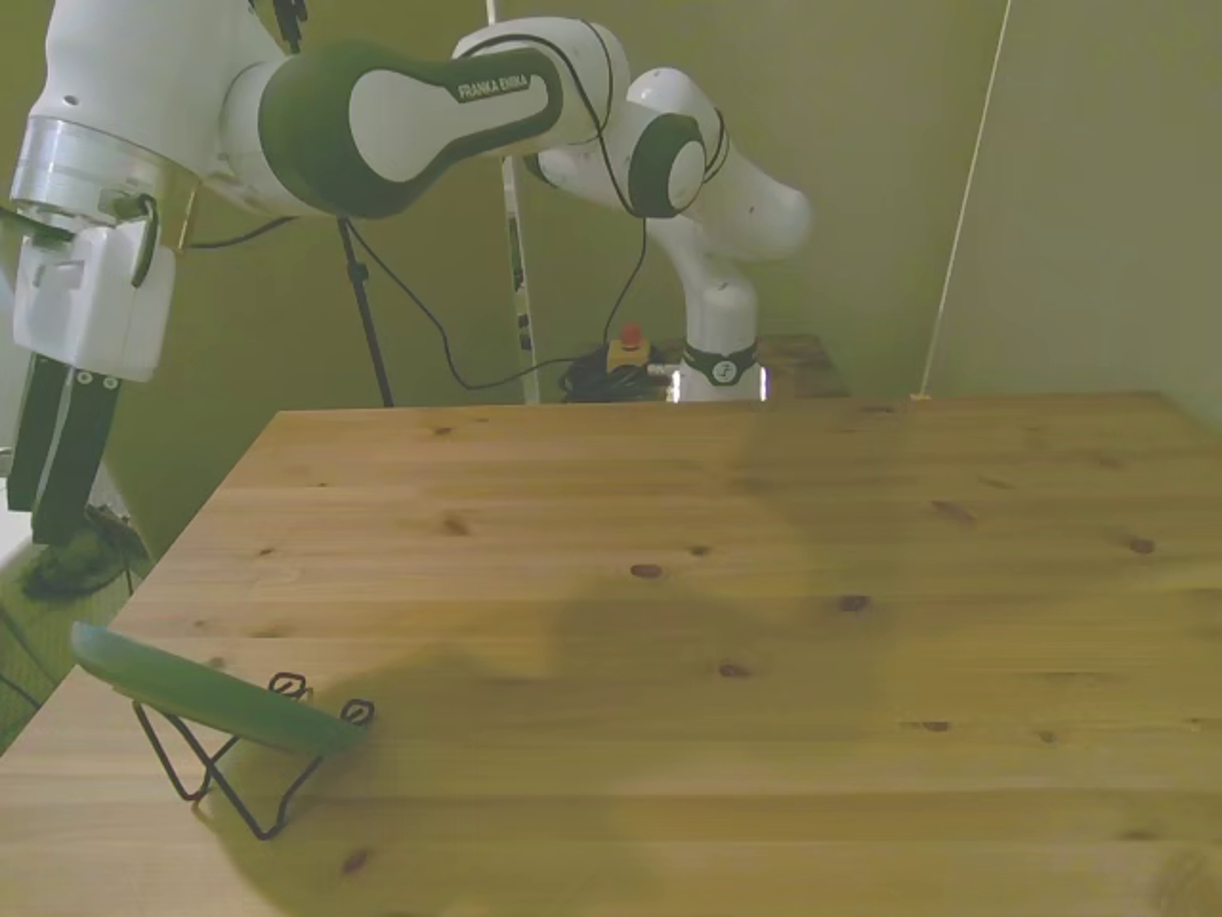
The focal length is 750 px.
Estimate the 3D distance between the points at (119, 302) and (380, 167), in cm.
15.7
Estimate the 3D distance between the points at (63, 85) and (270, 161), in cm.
10.3
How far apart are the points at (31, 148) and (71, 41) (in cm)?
6.0
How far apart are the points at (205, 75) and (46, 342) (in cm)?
17.5
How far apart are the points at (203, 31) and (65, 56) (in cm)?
7.0
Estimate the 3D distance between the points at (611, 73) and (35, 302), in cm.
50.0
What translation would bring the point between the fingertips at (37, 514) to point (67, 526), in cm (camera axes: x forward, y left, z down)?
-2.9, -3.9, 0.4
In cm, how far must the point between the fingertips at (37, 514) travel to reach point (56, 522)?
4.9
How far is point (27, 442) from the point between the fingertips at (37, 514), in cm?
5.4
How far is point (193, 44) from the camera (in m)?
0.419
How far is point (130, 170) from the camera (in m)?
0.406
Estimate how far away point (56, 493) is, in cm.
40.1
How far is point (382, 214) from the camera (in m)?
0.463
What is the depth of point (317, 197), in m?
0.439
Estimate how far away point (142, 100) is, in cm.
40.7
